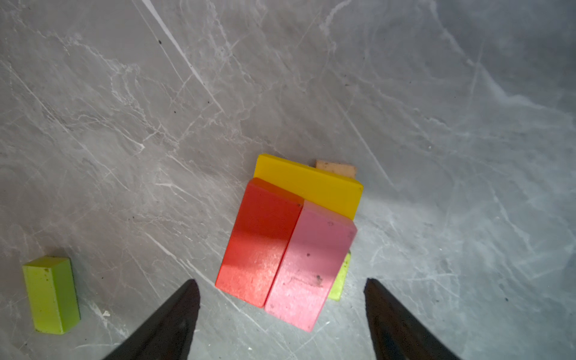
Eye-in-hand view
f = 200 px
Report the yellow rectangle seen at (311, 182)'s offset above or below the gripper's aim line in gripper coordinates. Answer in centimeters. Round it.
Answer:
up by 3
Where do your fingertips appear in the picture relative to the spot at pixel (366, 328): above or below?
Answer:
Above.
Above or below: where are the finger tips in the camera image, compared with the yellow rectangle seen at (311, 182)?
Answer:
Below.
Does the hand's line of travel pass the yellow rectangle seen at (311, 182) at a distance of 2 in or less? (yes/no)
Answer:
Yes.
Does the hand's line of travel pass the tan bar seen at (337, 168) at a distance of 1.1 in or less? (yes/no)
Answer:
No.
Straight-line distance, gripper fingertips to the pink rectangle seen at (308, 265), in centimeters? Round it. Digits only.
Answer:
2
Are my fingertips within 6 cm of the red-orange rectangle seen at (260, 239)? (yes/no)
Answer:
Yes.
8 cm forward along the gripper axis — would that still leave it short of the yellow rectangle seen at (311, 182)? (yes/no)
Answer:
No.
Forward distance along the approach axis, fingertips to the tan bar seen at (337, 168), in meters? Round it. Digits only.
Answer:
0.05
